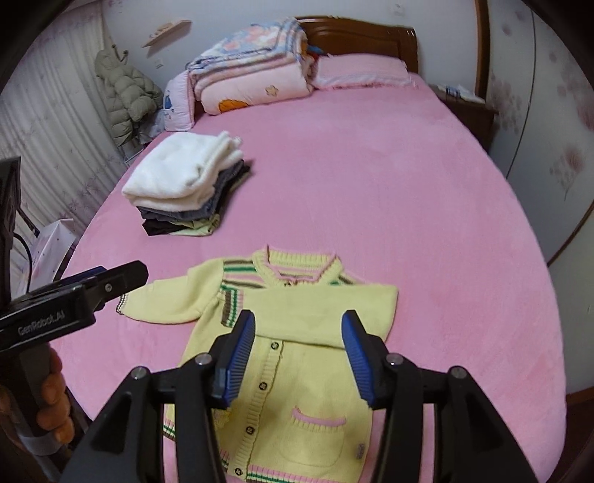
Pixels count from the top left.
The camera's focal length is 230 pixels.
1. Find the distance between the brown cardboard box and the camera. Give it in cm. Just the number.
no brown cardboard box in this image
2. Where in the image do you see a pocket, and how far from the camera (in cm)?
(319, 438), 23.0 centimeters
